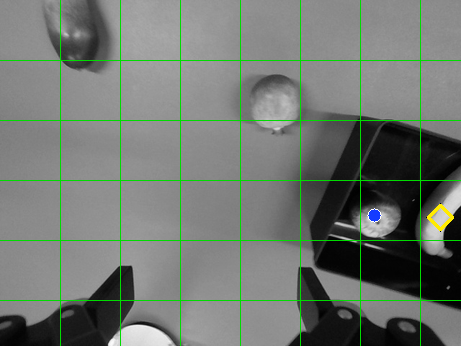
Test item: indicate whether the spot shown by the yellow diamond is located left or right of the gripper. right
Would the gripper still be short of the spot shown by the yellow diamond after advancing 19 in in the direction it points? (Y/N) N.
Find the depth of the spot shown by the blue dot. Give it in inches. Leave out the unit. 16.9
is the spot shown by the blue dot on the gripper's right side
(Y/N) Y.
